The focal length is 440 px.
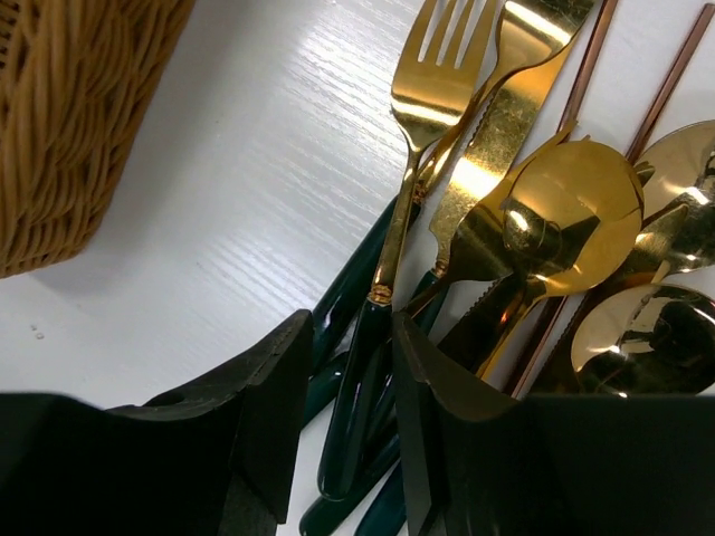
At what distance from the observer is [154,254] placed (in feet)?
0.617

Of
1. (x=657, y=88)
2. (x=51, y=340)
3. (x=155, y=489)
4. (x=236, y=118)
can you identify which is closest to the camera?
(x=155, y=489)

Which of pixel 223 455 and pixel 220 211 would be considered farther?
pixel 220 211

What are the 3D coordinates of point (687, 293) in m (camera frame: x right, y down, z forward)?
(0.093, 0.008, 0.125)

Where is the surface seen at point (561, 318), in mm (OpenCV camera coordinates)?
(68, 19, 152)

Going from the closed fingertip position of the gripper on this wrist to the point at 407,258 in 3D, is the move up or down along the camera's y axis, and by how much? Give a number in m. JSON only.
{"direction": "up", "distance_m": 0.021}

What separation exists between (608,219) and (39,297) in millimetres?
245

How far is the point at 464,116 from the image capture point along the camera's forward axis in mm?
136

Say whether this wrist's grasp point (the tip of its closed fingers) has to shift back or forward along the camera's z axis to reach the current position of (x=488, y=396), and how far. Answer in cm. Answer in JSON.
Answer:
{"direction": "back", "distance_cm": 7.1}

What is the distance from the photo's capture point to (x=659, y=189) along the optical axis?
0.421ft

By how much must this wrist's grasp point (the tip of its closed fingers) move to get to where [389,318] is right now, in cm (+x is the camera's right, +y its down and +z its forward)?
(1.3, -0.1, 0.1)

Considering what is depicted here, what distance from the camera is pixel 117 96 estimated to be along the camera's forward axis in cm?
15.5

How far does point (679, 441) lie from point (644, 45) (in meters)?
0.142

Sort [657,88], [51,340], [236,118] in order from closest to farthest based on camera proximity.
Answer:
[657,88] → [236,118] → [51,340]

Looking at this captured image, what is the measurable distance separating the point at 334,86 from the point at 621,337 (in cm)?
12.6

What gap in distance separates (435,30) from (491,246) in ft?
0.231

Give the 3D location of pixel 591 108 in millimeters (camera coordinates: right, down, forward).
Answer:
(71, -50, 139)

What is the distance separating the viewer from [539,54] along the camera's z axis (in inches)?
5.38

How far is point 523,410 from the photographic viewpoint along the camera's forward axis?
36 mm

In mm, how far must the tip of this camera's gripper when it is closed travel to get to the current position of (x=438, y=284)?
34

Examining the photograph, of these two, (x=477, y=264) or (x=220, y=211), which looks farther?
(x=220, y=211)

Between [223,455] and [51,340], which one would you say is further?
[51,340]

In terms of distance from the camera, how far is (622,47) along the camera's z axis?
5.24 inches

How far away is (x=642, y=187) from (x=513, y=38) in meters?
0.061

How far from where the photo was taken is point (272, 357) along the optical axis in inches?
3.95

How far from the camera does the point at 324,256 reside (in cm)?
17.0

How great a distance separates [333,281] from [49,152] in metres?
0.102
